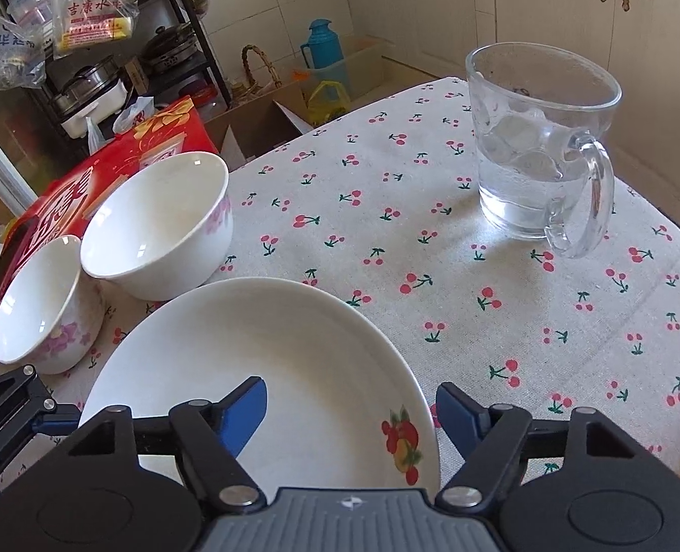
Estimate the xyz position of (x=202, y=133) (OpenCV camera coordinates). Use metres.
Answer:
(-0.173, -0.181, 0.430)

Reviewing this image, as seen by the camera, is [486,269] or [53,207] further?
[53,207]

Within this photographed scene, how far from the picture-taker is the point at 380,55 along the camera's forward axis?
1404 millimetres

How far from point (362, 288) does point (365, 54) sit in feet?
4.828

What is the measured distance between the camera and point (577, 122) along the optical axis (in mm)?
127

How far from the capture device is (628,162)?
0.726 meters

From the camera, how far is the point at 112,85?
922 millimetres

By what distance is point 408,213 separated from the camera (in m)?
0.234

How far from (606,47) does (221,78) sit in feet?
3.755

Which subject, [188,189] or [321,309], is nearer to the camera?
[321,309]

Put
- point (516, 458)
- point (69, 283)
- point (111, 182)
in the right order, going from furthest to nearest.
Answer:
point (111, 182) > point (69, 283) > point (516, 458)

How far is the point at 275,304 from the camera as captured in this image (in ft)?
0.578

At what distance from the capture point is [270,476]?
0.156 m

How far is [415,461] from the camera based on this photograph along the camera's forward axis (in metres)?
0.124

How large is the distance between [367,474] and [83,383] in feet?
0.667

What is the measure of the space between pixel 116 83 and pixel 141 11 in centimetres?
41.3

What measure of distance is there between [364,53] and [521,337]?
1504 millimetres

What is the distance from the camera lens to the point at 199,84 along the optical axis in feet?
4.082

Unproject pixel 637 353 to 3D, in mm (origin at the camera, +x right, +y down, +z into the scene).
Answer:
(153, 37, 147)

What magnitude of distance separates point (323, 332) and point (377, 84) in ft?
5.161

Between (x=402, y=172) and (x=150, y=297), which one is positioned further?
(x=402, y=172)

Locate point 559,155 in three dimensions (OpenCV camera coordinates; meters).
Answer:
(0.099, -0.057, 0.145)

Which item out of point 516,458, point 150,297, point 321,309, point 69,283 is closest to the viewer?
point 516,458
